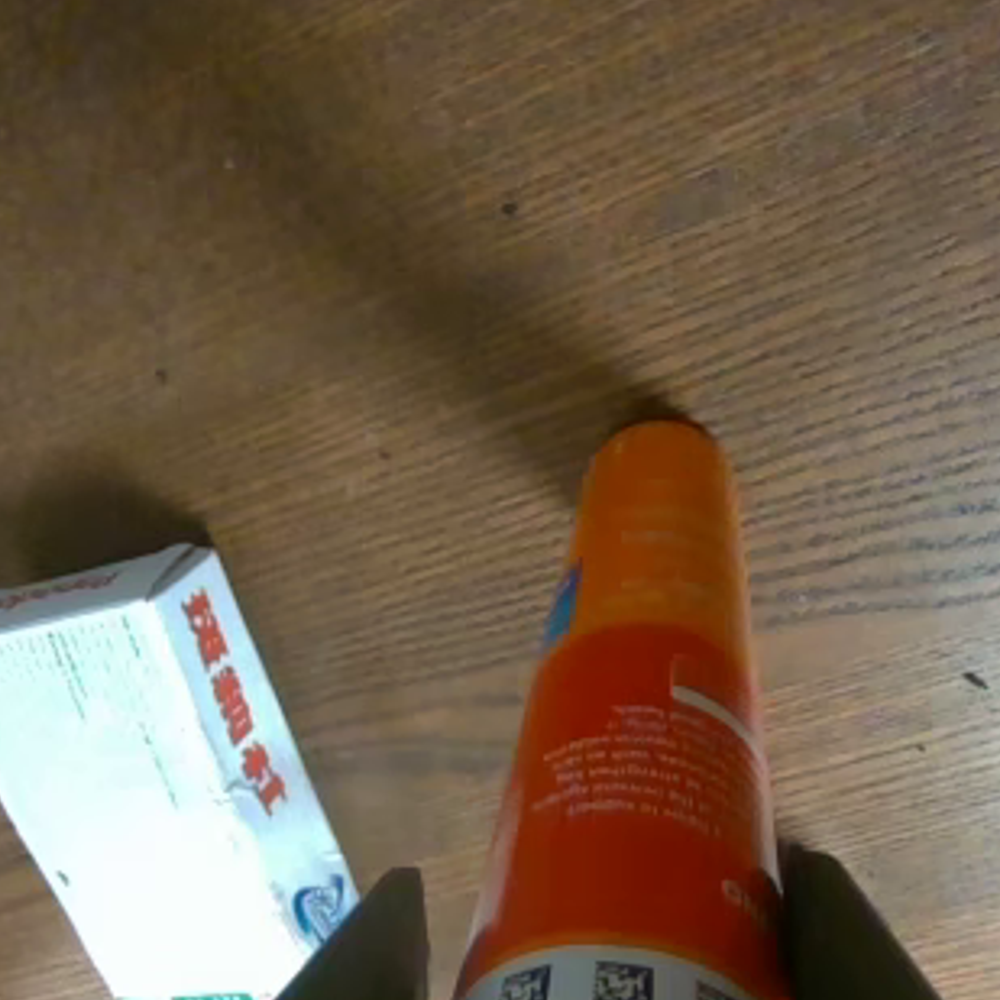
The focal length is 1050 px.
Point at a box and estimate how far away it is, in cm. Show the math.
Location: (98, 677)
Edges: (39, 869), (285, 726)
Size in the image = sqrt((285 - 39)^2 + (869 - 726)^2) = 285 px
Actual size: about 5.4 cm
Depth = focal length * actual size / size in the image = 1050 * 5.4 / 285 = 19.9 cm
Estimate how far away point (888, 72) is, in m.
0.165
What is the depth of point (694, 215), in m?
0.176
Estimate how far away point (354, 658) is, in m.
0.215
